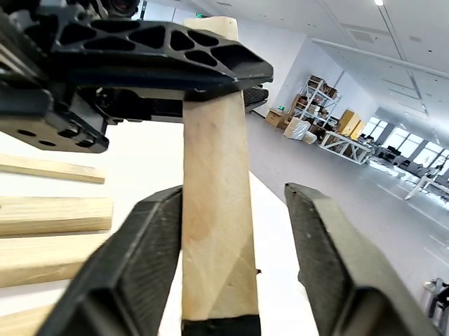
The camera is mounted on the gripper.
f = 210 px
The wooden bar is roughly 2.7cm across.
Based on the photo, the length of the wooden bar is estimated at 8.4cm.
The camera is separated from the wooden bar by 8.9cm.
